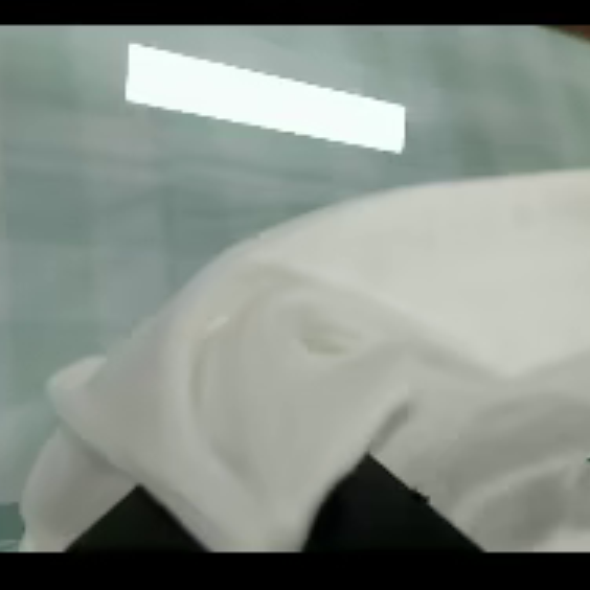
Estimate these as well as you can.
| the surface at column 196, row 111 camera distance | 42.2 cm |
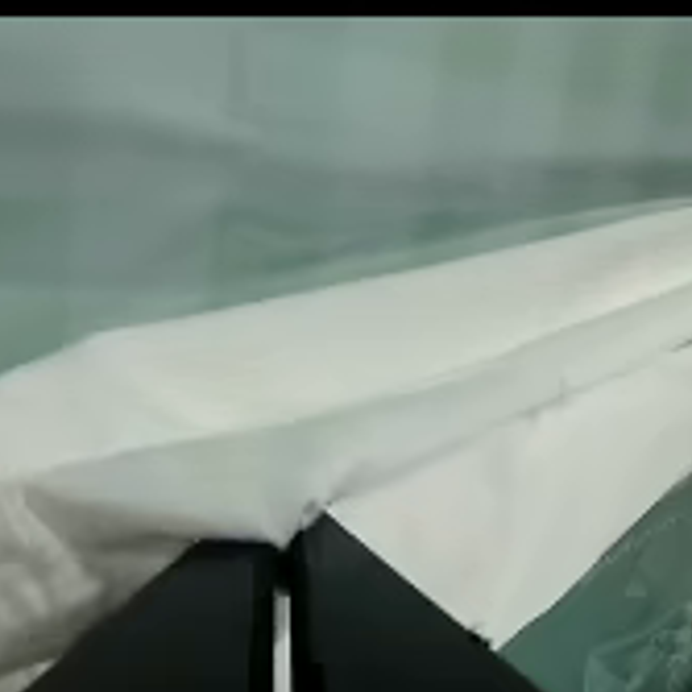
| the surface at column 51, row 163 camera distance | 19.0 cm |
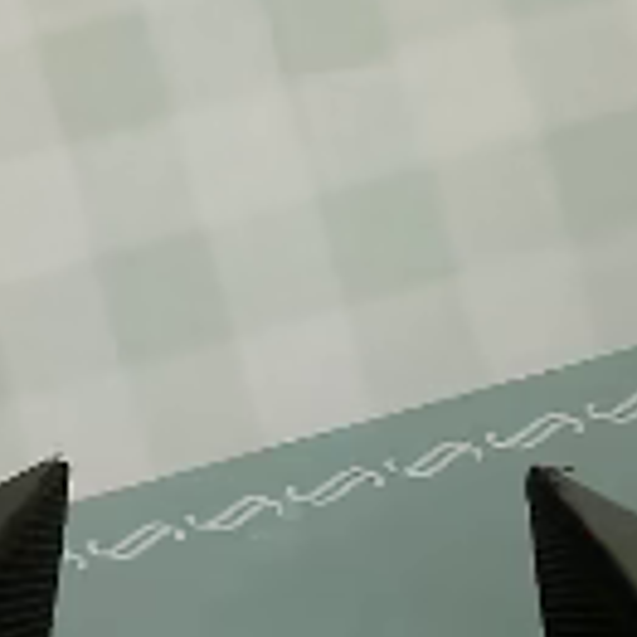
| the surface at column 449, row 376 camera distance | 39.1 cm |
